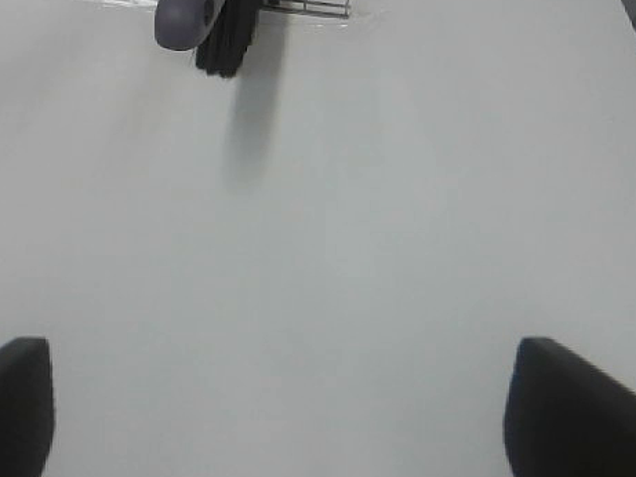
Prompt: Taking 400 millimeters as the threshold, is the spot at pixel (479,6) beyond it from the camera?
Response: Yes.

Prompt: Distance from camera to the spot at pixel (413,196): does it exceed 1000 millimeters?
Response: No.

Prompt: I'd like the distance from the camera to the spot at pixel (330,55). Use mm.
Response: About 557 millimeters.

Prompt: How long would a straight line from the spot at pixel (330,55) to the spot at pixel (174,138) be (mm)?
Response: About 157 millimeters.

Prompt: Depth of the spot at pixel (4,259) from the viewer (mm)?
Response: About 398 millimeters.

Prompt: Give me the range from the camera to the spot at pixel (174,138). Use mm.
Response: About 477 millimeters.

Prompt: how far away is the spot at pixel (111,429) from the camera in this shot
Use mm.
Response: About 345 millimeters.

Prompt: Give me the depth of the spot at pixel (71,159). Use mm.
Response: About 453 millimeters.

